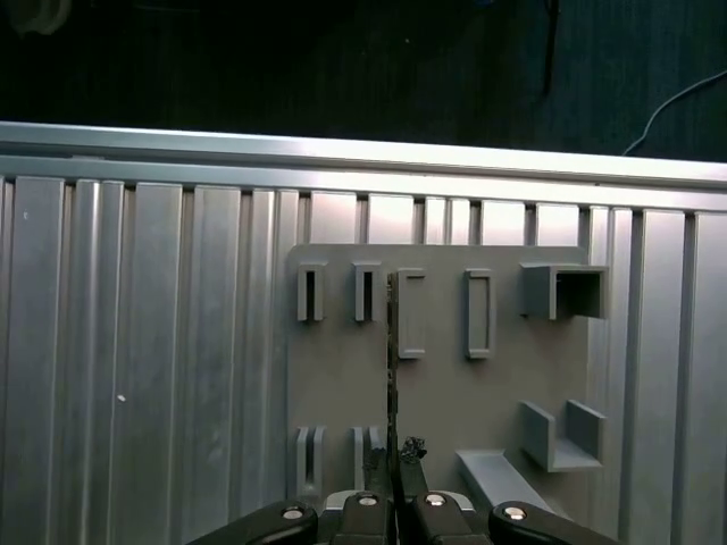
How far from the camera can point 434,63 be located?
1138mm

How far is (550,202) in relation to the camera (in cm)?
31.7

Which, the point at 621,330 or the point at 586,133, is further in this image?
the point at 586,133

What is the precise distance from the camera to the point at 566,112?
45.17 inches

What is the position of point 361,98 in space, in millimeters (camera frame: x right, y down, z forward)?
(-1, -455, 1131)

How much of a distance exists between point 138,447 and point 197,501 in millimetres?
54

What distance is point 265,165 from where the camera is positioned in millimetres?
310

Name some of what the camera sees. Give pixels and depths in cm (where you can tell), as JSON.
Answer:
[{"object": "plate", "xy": [442, 396], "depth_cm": 30.6}, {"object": "ram", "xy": [391, 362]}]

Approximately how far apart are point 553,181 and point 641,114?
1087mm

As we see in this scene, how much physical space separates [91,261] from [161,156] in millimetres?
85

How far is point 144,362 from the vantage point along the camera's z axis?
0.990 ft

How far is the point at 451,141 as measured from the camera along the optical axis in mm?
1135

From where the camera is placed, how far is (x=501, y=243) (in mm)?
313

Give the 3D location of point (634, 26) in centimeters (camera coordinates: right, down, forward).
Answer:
(71.3, -66.0, 116.5)

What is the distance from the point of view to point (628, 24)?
1.164 metres

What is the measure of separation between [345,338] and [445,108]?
0.984m

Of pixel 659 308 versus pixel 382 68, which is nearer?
pixel 659 308

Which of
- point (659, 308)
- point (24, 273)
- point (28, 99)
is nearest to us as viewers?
point (24, 273)
